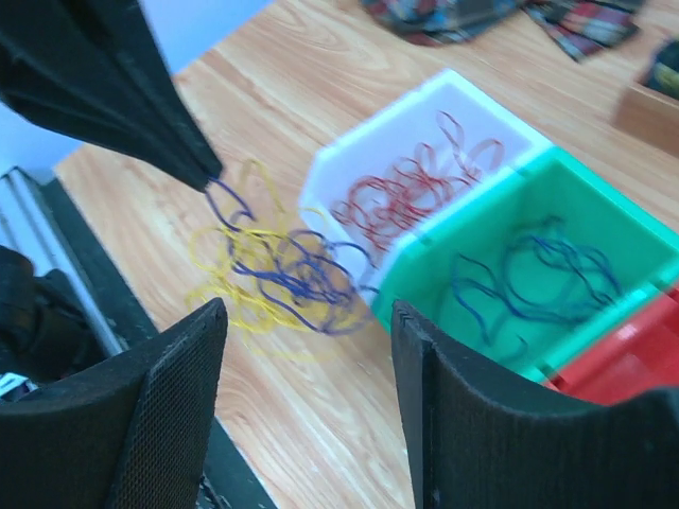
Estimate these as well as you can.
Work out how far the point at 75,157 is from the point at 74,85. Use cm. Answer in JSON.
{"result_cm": 51.9}

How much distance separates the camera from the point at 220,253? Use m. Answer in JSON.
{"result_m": 0.457}

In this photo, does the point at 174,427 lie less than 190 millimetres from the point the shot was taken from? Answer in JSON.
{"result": true}

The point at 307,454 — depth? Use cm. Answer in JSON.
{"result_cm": 35.1}

